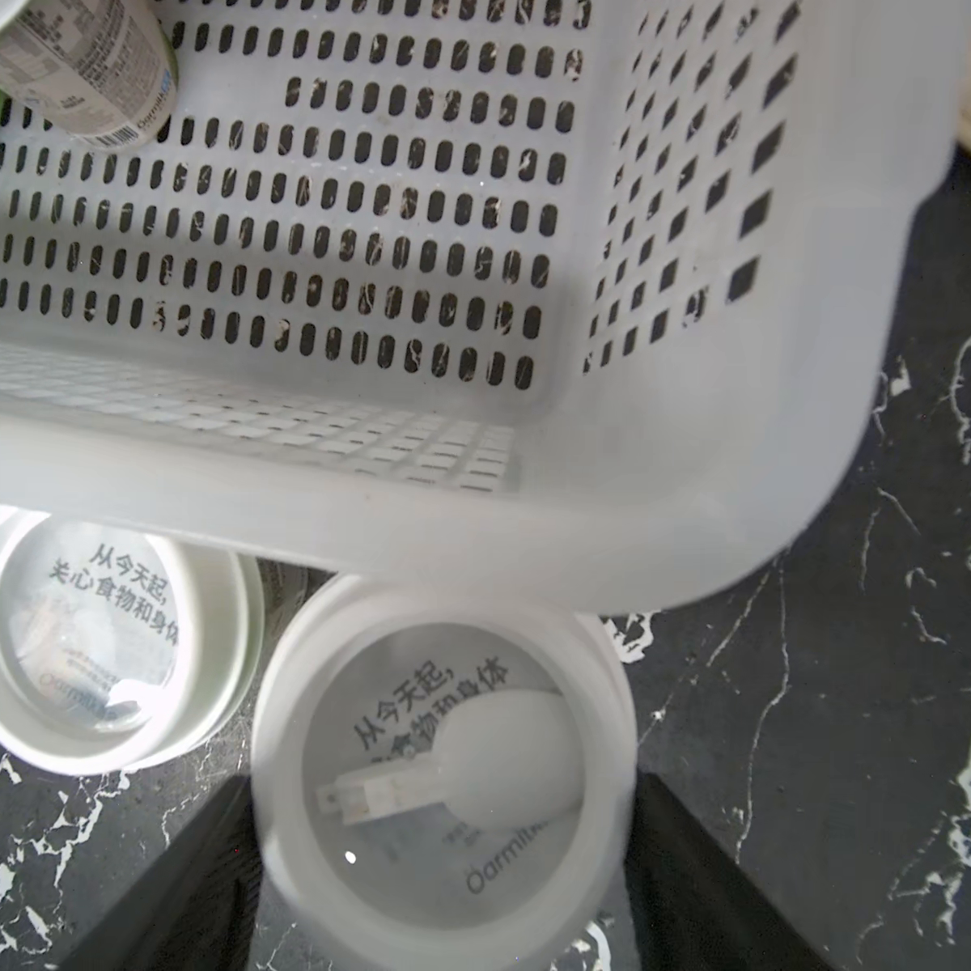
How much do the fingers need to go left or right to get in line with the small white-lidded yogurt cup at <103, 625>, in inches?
3.3 in to the left, more or less.
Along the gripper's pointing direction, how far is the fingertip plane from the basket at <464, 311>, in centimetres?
Around 12.6 cm forward.
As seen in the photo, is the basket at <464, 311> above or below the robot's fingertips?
In the photo, the basket at <464, 311> is above the robot's fingertips.
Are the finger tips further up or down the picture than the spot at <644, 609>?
In the picture, the finger tips appear further down.
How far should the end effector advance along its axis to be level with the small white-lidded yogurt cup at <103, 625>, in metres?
I'd say 0.042 m.
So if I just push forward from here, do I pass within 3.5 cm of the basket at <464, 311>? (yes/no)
No
